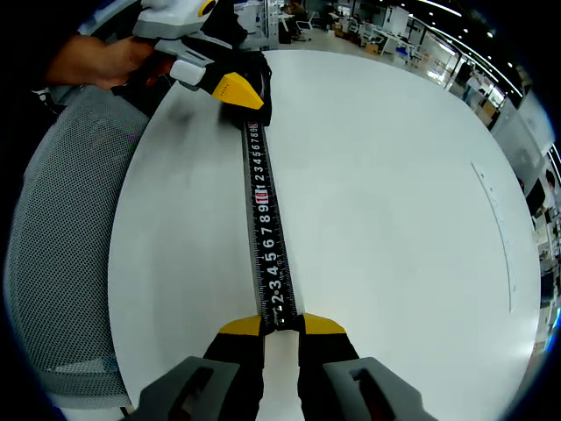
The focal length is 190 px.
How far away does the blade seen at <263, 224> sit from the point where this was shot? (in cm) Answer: roughly 12.9cm
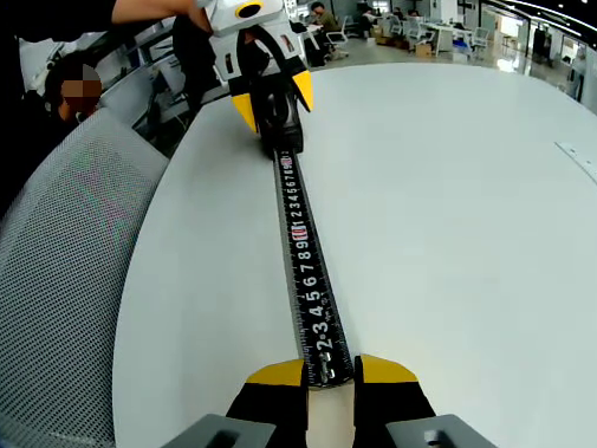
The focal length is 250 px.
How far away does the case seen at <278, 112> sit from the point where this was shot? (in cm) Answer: roughly 25.5cm
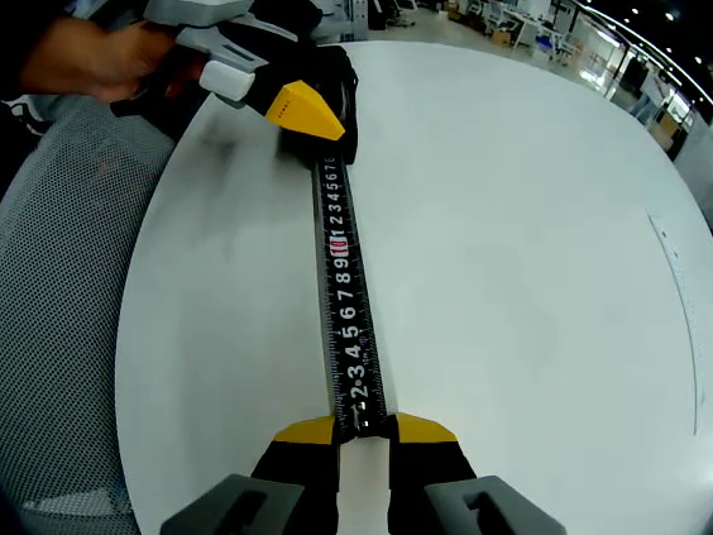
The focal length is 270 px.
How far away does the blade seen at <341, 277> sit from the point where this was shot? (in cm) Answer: roughly 13.3cm
